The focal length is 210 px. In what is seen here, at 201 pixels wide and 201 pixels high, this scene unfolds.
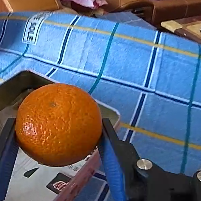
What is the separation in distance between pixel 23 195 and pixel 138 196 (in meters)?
0.161

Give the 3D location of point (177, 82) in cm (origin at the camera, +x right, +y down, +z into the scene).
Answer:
(12.6, -2.6, 32.3)

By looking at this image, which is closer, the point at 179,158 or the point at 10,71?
the point at 179,158

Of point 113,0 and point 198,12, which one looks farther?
point 198,12

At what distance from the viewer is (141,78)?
13.11 inches

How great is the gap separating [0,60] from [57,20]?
0.135 m

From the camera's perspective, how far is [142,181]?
7.4 centimetres

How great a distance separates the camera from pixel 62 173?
0.212 meters

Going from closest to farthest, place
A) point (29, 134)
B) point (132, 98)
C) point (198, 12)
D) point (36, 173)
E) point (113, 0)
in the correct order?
point (29, 134) < point (36, 173) < point (132, 98) < point (113, 0) < point (198, 12)

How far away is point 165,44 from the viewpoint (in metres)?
0.335

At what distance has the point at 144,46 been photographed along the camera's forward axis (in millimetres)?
337

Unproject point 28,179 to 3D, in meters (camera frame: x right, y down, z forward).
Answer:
(-0.072, 0.086, 0.202)

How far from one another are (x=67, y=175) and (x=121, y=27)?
262mm

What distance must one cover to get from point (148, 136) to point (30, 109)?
19.8 cm

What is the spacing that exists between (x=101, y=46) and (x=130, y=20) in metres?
1.152

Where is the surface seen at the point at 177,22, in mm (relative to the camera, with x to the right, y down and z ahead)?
(627, -580, 1489)

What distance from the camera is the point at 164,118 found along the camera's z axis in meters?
0.291

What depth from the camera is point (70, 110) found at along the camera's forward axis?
10.0 cm

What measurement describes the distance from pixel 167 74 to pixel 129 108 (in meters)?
0.088

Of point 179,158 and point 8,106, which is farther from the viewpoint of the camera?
point 8,106

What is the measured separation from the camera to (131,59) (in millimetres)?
338

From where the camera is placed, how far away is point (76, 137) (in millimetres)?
97

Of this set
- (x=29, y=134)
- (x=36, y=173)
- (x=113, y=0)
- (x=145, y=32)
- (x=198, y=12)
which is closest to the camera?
(x=29, y=134)
